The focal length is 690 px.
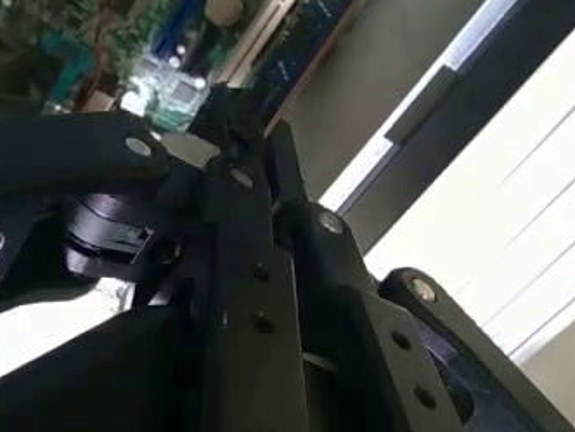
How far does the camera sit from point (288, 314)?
0.088 m

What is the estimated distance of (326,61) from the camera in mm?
383

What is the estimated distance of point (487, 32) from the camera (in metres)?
0.223

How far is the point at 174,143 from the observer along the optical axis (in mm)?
124

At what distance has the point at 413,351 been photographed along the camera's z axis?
91mm

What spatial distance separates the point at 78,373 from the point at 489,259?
0.457 meters

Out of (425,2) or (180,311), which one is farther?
(425,2)

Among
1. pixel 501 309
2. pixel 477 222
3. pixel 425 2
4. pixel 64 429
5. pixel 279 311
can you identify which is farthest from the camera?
pixel 501 309

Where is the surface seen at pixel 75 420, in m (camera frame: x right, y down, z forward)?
(-0.021, 0.020, 0.068)

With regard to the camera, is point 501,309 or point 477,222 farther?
point 501,309

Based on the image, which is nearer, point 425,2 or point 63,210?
point 63,210

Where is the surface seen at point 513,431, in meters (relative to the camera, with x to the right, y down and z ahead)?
(0.031, 0.029, 0.099)

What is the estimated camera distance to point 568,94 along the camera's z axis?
0.428 metres

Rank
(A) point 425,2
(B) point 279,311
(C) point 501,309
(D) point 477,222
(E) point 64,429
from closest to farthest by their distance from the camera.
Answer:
(E) point 64,429 < (B) point 279,311 < (A) point 425,2 < (D) point 477,222 < (C) point 501,309

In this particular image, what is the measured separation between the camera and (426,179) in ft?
0.813

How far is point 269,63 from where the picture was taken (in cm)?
15.8

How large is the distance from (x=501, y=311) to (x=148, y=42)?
0.331 meters

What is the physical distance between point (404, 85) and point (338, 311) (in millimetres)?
213

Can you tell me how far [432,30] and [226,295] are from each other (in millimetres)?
240

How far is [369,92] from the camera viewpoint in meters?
0.321

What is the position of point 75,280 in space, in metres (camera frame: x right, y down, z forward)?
(-0.032, 0.010, 0.102)

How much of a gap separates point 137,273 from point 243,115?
5.0 cm
